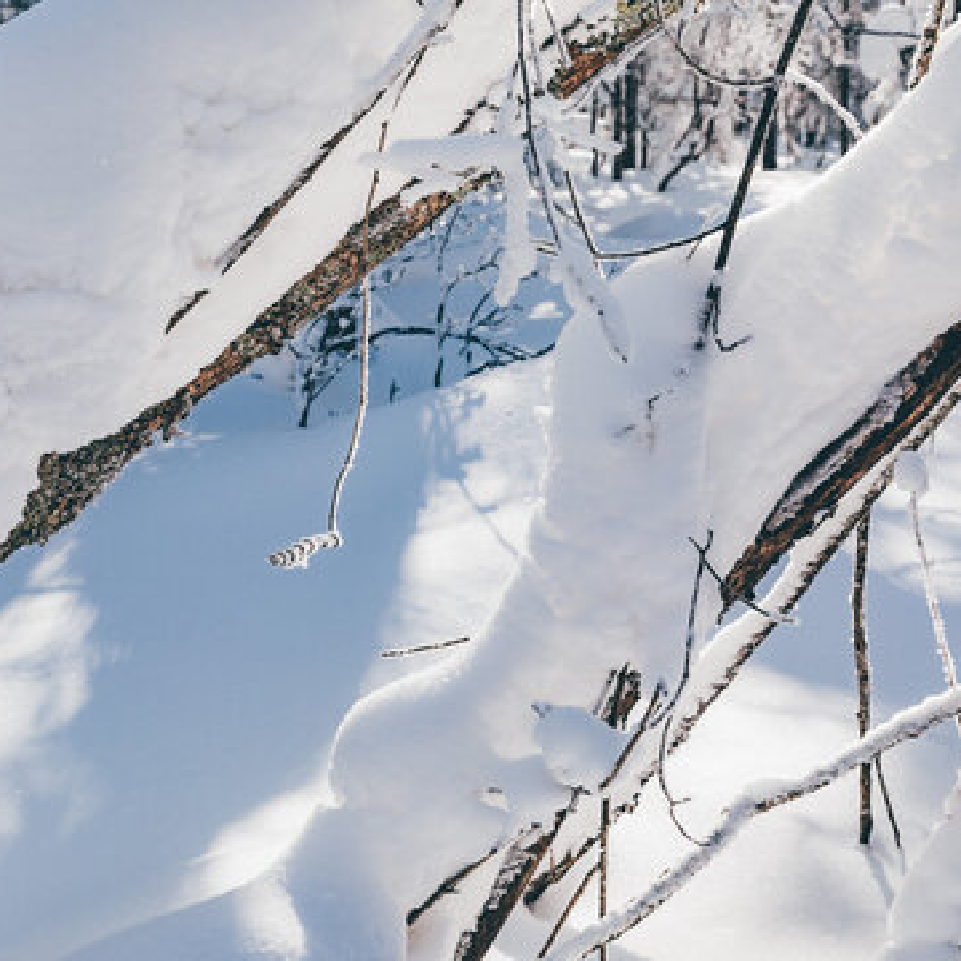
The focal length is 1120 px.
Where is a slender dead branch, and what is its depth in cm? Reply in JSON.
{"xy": [860, 671], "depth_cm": 147.3}
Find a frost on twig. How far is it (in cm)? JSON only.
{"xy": [914, 492], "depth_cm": 107.7}
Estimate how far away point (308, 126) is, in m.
0.909
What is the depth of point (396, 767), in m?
1.148
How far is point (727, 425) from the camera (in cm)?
98.9
